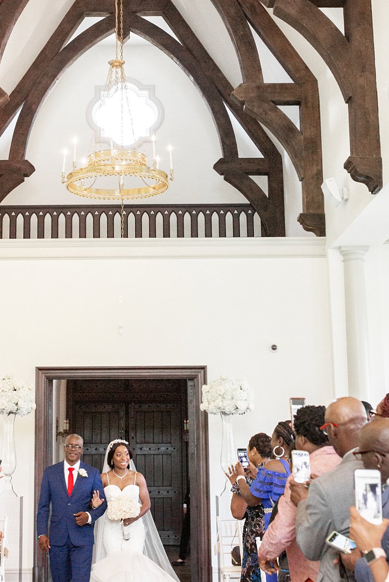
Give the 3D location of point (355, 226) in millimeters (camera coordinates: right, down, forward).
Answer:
(1648, -667, 9306)

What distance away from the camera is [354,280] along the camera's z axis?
33.3 feet

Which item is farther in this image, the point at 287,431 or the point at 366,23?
the point at 366,23

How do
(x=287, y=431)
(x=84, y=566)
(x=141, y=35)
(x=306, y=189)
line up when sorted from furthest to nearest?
(x=141, y=35) → (x=306, y=189) → (x=84, y=566) → (x=287, y=431)

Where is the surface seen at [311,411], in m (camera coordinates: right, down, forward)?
(0.57, 0.58, 4.48)

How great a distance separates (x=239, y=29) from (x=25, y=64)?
3.37 metres

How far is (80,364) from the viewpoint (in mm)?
10385

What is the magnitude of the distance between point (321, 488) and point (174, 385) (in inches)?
386

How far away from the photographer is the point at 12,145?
1180 centimetres

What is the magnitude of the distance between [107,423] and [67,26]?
5.81m

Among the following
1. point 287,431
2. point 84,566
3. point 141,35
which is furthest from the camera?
point 141,35

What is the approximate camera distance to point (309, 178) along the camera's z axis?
10.2m

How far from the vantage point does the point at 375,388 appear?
10.1 m

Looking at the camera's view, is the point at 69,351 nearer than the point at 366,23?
No

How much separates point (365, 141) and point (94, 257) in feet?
12.5

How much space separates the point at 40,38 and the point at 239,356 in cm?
502

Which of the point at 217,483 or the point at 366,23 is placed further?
the point at 217,483

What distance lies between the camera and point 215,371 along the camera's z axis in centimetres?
1047

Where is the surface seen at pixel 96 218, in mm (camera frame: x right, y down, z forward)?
(-1270, -939, 11510)

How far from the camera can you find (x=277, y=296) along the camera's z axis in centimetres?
1059

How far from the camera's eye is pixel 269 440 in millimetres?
6085

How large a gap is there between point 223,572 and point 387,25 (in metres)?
4.78

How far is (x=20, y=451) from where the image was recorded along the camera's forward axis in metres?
10.2
